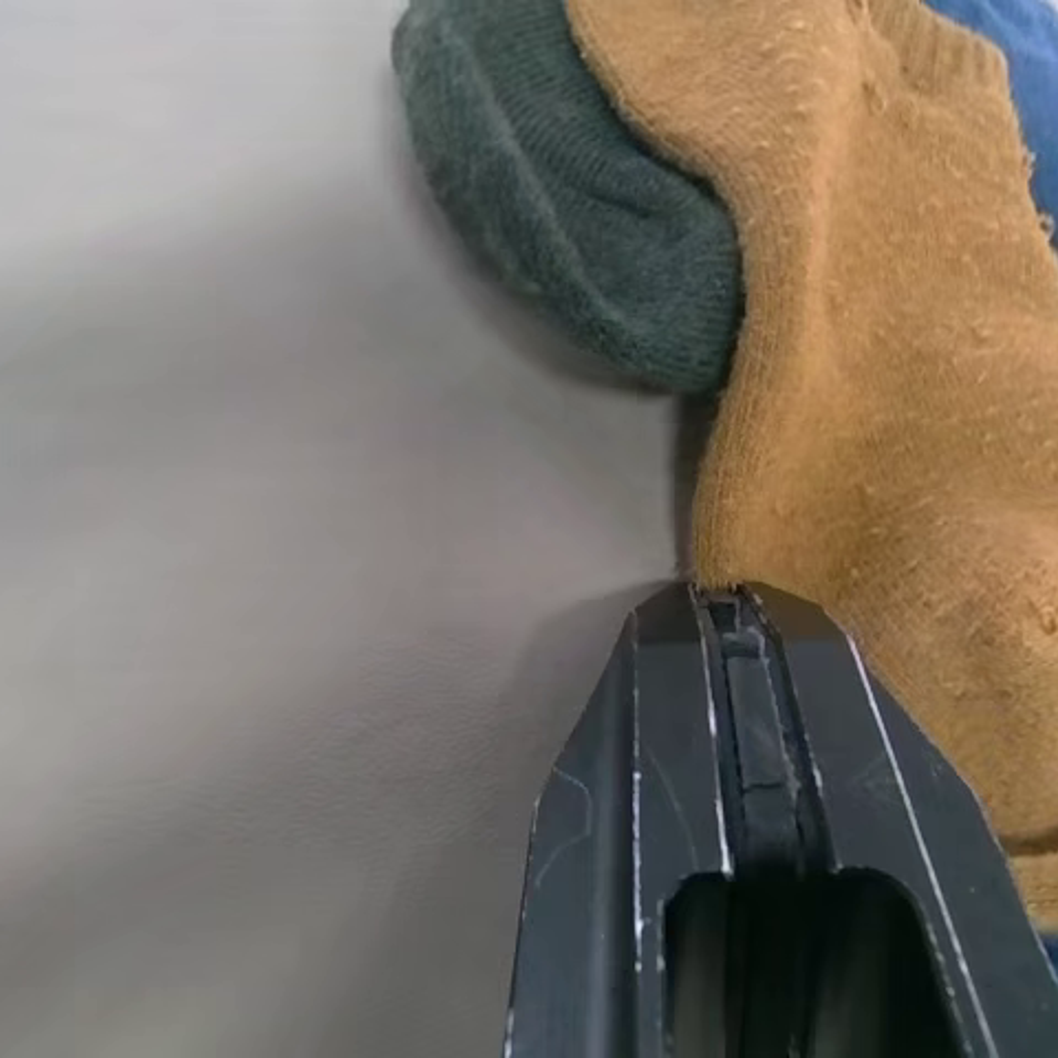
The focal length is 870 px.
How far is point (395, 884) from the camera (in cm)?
8.1
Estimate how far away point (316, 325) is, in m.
0.100
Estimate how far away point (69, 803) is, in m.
0.073
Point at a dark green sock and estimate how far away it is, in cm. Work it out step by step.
Location: (587, 225)
Edges: (483, 257), (635, 139)
Size in pixels = √((635 − 483)² + (257 − 139)²) = 192 px
Physical size ≈ 2.5 cm
Distance = focal length × physical size ÷ size in pixels = 870 × 2.5 ÷ 192 = 11.3 cm
